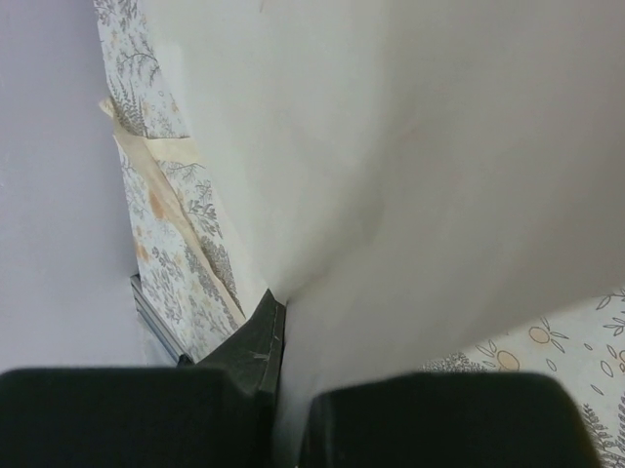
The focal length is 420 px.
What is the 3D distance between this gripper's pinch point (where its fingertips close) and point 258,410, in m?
0.104

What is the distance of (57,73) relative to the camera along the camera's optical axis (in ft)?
1.772

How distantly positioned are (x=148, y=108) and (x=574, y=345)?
442 mm

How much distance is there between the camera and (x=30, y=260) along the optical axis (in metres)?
0.619

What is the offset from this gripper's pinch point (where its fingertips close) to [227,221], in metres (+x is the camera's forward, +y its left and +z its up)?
(0.241, 0.071, 0.031)

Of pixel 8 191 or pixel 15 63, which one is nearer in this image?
pixel 15 63

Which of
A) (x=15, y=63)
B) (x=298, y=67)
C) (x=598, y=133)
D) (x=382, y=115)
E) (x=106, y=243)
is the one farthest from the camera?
(x=106, y=243)

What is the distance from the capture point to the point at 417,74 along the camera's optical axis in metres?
0.203

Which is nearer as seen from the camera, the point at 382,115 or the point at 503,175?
the point at 503,175

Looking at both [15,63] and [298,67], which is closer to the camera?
[298,67]

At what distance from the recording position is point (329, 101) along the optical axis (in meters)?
0.249

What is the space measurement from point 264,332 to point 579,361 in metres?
0.159

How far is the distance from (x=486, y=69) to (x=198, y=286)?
15.92 inches

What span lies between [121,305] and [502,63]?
0.762 m

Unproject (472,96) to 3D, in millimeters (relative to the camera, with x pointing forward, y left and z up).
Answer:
(187, -69, 60)

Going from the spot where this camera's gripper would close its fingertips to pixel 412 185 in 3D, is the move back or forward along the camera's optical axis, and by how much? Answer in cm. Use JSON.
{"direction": "forward", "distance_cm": 7.3}

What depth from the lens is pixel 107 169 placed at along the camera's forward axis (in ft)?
2.099

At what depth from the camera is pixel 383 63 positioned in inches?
8.44

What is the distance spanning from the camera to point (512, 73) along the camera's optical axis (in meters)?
0.173

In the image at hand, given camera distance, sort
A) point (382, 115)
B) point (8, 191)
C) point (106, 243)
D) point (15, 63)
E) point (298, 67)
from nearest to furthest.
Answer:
point (382, 115) < point (298, 67) < point (15, 63) < point (8, 191) < point (106, 243)

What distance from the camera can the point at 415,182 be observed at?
0.220 meters

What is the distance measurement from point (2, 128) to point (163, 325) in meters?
0.362

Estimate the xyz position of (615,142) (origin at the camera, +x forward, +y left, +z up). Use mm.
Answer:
(158, -109, 33)

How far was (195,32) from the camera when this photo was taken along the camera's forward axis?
33.5 cm

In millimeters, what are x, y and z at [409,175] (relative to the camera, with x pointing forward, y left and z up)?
(222, -50, 30)

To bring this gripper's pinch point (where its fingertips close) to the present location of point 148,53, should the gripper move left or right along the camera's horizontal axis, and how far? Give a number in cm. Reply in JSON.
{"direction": "left", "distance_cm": 15.6}

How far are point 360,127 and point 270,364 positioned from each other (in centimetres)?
18.4
